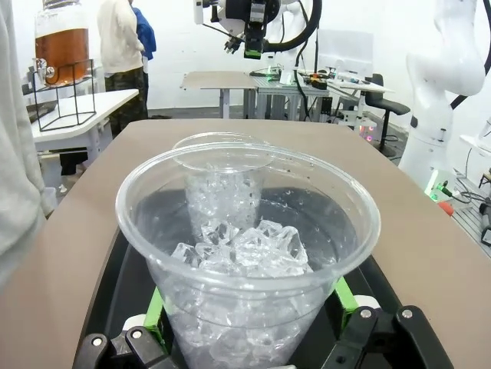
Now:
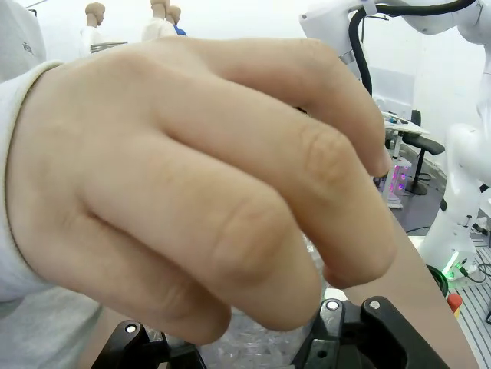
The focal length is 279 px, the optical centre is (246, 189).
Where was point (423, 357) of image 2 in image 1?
on the gripper
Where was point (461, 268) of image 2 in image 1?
[443, 189]
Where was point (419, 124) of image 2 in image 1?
[381, 85]
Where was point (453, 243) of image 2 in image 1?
[431, 160]
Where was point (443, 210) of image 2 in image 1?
[415, 126]
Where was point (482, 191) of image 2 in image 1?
[453, 107]
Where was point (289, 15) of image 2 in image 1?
out of view
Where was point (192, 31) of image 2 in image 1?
[148, 11]
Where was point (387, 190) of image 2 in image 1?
hidden
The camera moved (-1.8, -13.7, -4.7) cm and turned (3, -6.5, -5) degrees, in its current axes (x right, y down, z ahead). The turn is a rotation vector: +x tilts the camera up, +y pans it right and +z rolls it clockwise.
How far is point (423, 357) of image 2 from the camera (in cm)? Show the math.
Match in image 1: it moves with the camera, so can't triangulate
Depth by eye ≈ 6.5 cm
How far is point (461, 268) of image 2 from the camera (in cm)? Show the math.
Match in image 1: (443, 189)
Lens distortion: too large to triangulate
Depth by eye ≈ 56.6 cm
